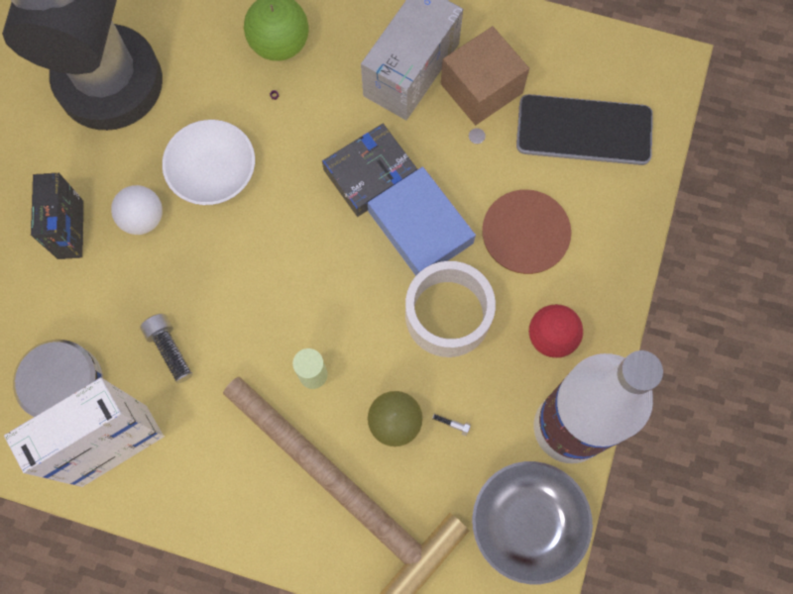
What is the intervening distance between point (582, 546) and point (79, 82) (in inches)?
28.45

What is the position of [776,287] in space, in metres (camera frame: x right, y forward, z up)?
(0.799, 1.952, 0.020)

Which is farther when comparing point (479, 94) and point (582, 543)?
point (479, 94)

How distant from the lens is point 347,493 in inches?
36.70

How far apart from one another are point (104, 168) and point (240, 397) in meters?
0.318

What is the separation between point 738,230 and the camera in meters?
1.987

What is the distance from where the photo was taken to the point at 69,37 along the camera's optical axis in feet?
2.918

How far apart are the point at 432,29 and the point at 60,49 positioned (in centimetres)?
38.9

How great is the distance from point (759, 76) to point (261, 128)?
1.439 meters

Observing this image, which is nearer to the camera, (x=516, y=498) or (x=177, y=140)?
(x=516, y=498)

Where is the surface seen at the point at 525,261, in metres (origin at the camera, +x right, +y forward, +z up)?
(0.142, 1.022, 0.039)

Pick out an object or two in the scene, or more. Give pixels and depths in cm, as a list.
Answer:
- box (368, 167): 102.7 cm

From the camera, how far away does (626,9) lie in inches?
84.07

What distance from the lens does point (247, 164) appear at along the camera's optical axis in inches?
41.01

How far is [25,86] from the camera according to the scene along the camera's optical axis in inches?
42.74

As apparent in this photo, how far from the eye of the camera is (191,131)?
1.047m

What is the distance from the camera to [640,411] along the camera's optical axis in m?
0.765

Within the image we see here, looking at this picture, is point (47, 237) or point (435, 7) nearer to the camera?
point (47, 237)
